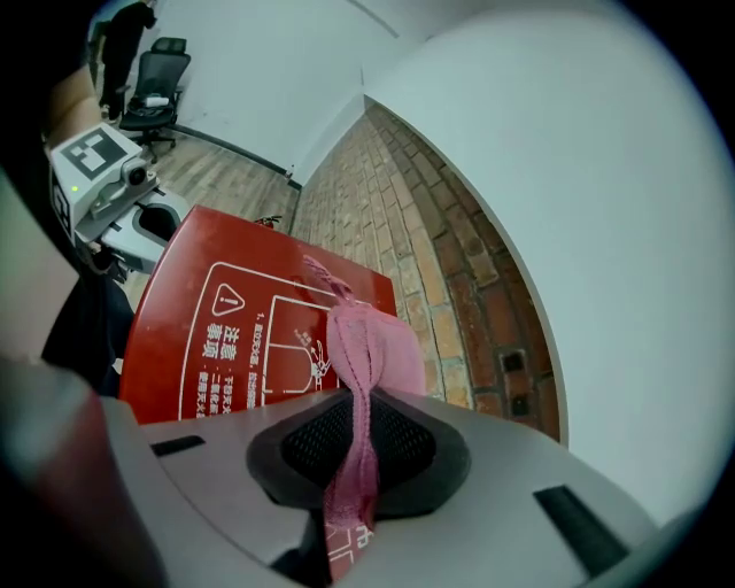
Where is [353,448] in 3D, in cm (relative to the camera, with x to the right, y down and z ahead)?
(-0.6, 9.1, 9.0)

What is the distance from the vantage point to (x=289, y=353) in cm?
9.5

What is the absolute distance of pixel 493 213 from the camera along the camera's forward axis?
0.198 meters

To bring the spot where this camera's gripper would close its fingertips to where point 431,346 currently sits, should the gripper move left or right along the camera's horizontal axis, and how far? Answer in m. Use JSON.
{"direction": "right", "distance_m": 0.160}

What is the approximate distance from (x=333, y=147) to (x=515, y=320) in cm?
235.9

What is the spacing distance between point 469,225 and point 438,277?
14.7 cm

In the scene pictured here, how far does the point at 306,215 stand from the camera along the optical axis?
56.38 inches

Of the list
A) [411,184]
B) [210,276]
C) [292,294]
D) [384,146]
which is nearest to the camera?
[210,276]

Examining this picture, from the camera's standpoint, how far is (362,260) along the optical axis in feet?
2.064

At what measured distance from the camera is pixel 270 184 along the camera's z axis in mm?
1761

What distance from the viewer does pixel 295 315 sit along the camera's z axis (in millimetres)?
106

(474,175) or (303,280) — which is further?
(474,175)

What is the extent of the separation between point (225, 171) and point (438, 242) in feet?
7.899

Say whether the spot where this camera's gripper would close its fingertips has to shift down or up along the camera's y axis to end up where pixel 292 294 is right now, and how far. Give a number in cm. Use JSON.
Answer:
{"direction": "up", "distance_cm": 5.9}

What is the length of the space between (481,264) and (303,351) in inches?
14.80

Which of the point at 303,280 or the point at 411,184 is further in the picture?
the point at 411,184

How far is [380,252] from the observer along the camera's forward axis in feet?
1.857

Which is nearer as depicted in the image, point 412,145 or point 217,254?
point 217,254

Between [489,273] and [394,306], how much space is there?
267mm

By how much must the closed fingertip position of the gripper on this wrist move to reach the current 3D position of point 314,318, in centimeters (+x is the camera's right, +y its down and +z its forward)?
(-2.5, -4.3, 0.6)

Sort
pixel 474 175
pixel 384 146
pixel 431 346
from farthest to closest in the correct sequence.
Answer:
pixel 384 146 → pixel 431 346 → pixel 474 175

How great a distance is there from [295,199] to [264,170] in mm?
615

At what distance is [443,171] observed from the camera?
0.436 meters

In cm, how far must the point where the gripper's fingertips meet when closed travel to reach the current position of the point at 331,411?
2.7

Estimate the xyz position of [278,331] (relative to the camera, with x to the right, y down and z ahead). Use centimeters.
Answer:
(-4.9, 1.6, 9.5)

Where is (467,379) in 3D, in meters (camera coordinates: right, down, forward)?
(0.203, 0.147, 0.289)

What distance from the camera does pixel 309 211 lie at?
4.522ft
